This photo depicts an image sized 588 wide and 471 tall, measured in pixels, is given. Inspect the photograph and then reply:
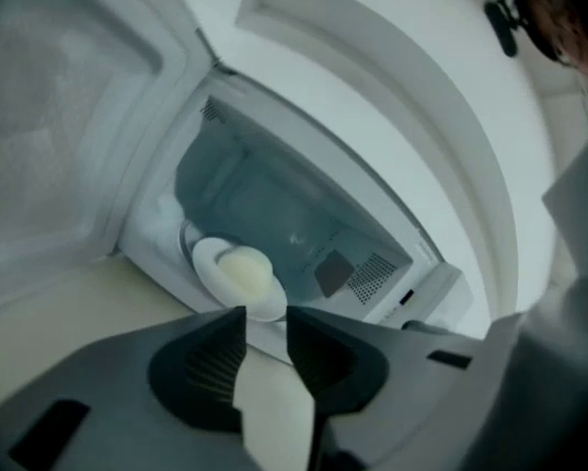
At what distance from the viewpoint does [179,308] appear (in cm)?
17.0

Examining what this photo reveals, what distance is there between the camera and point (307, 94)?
36.4 cm

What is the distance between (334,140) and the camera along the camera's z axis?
13.4 cm

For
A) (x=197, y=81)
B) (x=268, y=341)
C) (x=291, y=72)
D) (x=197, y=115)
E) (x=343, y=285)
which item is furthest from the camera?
(x=291, y=72)

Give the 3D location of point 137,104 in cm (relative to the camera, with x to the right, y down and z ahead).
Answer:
(-10.7, -9.2, 6.4)

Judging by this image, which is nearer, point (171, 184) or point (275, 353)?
point (171, 184)

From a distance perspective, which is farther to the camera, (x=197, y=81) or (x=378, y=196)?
(x=378, y=196)

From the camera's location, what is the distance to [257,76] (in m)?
0.333

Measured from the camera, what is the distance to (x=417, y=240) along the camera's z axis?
17.5cm

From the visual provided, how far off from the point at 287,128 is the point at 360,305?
222 mm

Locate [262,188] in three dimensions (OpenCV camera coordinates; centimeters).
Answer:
(-7.4, -11.0, 37.3)

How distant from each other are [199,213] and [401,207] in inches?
13.15

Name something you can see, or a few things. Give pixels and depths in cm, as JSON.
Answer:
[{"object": "white plate", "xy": [209, 261], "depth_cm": 19.9}]

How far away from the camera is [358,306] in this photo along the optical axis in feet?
0.683

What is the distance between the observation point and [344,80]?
14.24 inches

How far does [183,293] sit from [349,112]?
0.553m

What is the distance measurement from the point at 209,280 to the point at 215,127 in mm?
188

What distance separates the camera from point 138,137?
84mm
